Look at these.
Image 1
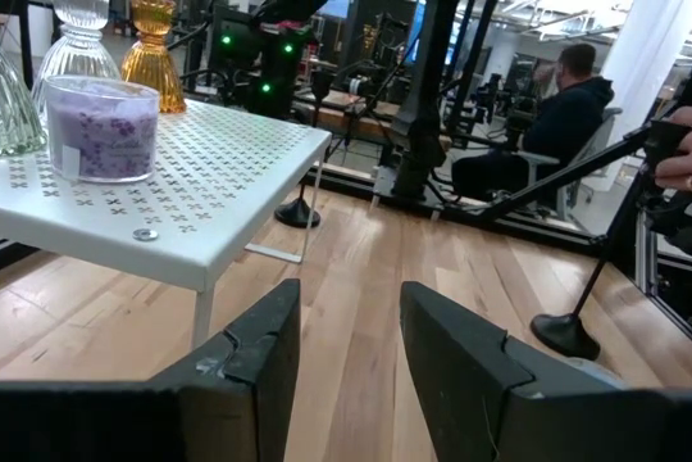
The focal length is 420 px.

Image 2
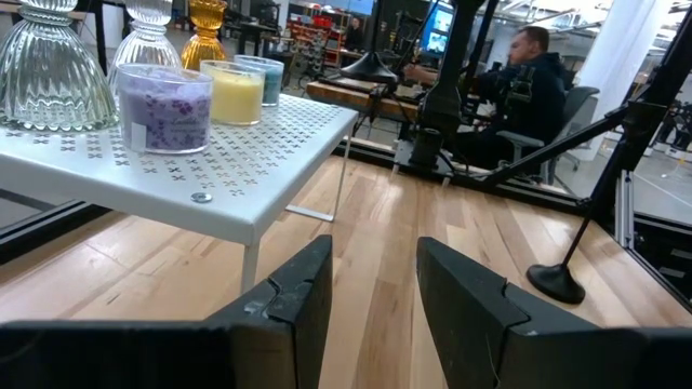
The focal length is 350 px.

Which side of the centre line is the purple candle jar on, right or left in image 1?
Left.

